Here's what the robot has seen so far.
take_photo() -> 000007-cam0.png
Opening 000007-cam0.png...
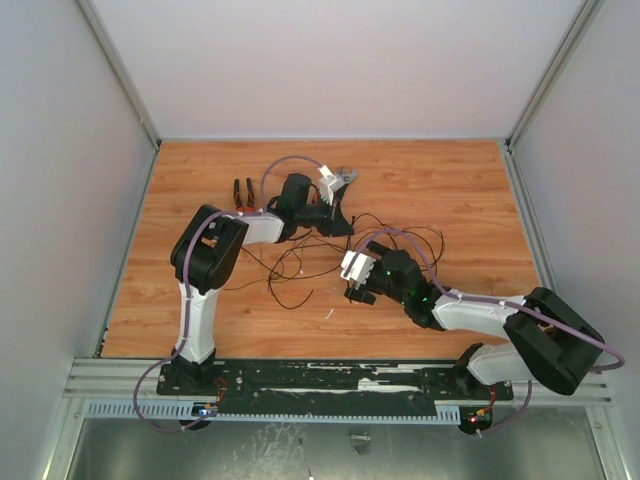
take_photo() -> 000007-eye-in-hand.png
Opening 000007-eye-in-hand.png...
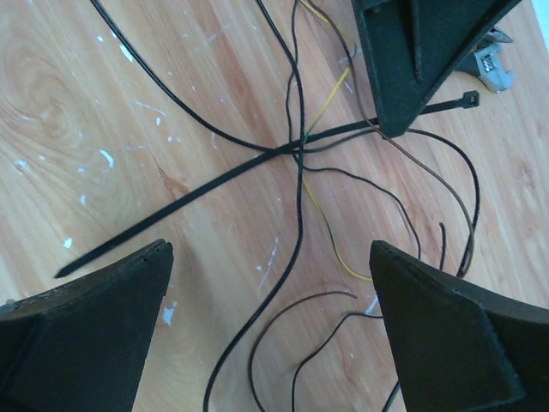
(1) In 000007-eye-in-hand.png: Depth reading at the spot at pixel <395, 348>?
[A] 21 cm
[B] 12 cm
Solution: [B] 12 cm
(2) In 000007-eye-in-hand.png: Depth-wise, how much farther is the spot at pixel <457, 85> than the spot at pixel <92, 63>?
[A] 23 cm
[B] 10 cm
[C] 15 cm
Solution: [C] 15 cm
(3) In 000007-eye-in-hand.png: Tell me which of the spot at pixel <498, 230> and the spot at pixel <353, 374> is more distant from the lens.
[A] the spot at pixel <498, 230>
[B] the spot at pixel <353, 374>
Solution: [A] the spot at pixel <498, 230>
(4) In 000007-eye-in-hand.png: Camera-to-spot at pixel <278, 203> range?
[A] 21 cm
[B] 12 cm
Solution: [A] 21 cm
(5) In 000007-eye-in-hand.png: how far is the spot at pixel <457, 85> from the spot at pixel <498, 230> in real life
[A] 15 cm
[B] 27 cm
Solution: [A] 15 cm
